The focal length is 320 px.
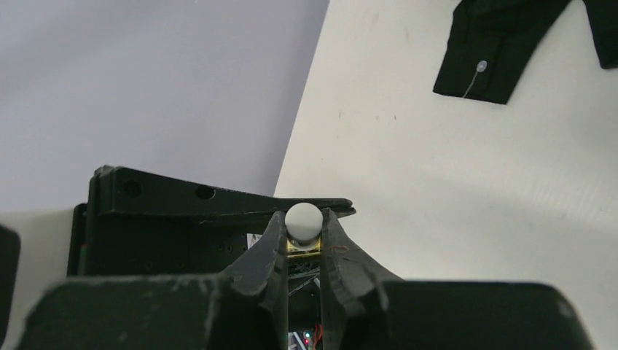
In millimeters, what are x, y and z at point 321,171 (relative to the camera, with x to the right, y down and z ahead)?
(22, -11, 567)

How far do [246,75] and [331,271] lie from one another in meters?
0.629

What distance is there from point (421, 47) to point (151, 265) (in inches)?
15.84

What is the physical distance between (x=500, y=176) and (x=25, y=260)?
13.58 inches

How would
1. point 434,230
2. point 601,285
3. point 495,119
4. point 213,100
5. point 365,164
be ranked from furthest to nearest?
1. point 213,100
2. point 365,164
3. point 434,230
4. point 495,119
5. point 601,285

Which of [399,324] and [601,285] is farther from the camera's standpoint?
[601,285]

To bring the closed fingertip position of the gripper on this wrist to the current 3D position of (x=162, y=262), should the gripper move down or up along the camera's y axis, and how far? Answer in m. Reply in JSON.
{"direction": "down", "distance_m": 0.022}

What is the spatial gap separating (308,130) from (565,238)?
45.2cm

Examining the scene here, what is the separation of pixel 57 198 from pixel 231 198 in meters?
0.579

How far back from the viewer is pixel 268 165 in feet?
2.412

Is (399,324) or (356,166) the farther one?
(356,166)

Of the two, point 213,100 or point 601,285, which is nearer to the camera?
point 601,285

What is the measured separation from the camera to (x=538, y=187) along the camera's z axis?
0.889 feet

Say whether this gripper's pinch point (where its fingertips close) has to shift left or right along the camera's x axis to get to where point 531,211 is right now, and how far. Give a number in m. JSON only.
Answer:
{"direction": "right", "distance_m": 0.196}

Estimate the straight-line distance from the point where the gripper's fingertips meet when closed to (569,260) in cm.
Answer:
23.3

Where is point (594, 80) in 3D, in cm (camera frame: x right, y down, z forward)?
(22.8, -7.8, 24.9)

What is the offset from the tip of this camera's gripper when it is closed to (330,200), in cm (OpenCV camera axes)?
(1.3, -0.5, 2.5)

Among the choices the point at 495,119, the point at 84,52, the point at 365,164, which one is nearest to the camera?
the point at 495,119

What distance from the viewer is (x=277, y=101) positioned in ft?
2.277

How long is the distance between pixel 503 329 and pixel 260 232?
15.0 cm

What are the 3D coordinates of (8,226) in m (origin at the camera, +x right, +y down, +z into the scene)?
(-0.112, 0.018, 0.116)

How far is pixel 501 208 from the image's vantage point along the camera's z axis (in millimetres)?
295

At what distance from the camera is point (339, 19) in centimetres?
58.9

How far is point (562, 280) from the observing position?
247 mm

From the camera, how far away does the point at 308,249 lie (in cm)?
13.2

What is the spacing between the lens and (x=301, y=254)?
0.138 m

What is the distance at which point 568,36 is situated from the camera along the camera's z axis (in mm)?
269
